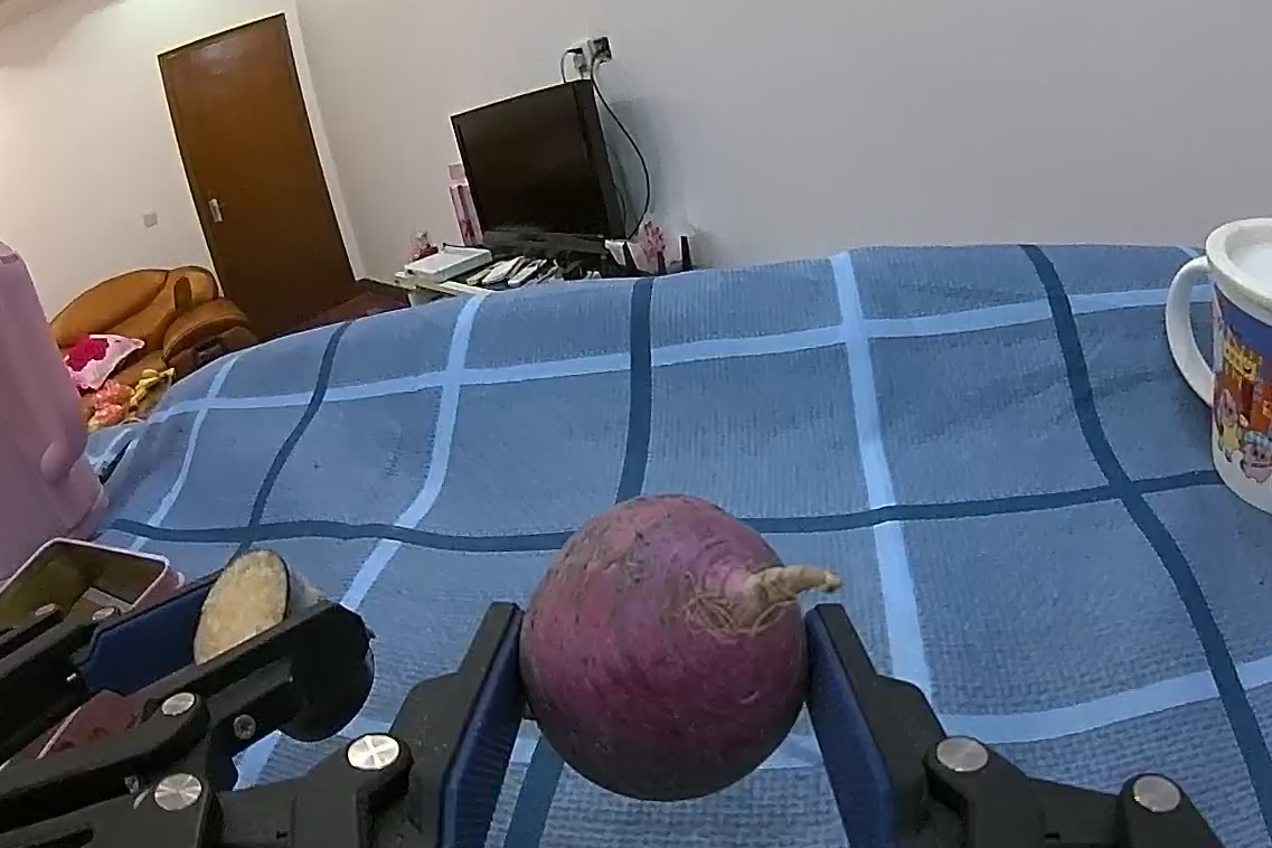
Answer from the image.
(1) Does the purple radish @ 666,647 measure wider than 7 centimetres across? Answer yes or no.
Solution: No.
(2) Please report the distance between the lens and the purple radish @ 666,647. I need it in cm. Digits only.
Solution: 9.1
